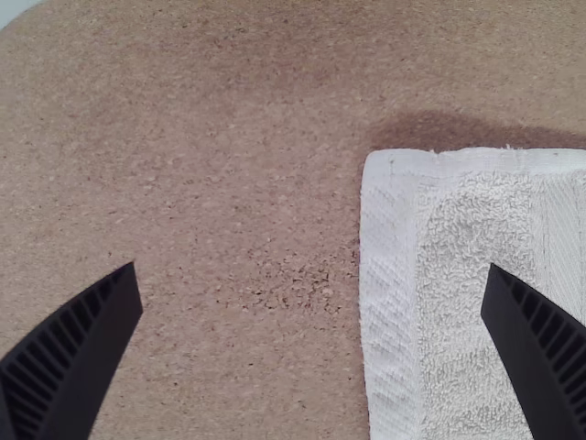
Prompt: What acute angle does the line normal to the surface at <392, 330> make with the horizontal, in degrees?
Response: 88

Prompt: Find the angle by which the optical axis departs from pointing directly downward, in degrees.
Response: 3

